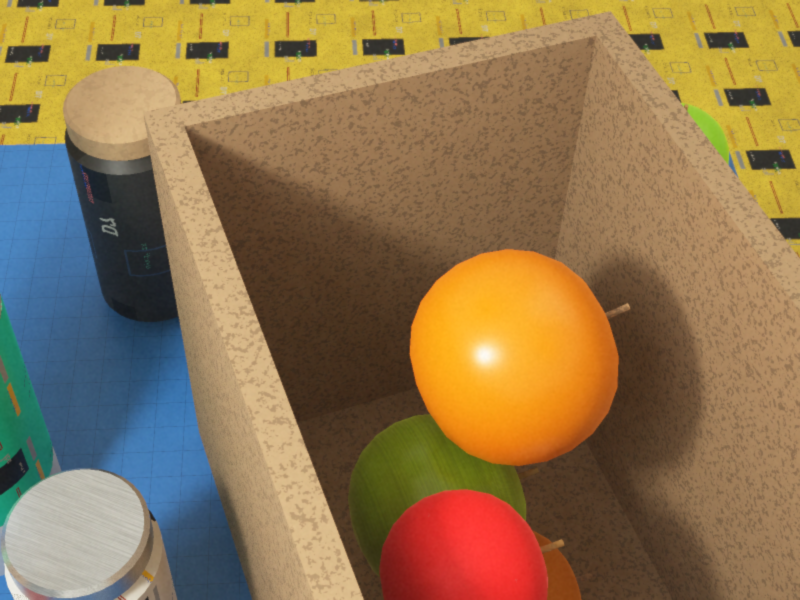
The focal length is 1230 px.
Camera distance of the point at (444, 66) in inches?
19.4
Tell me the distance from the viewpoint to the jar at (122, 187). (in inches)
23.6
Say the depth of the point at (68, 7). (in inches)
88.3
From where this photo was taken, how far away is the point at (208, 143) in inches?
18.8
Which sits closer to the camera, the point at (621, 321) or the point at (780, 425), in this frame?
point at (780, 425)
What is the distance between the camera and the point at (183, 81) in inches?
83.5
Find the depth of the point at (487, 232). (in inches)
22.9
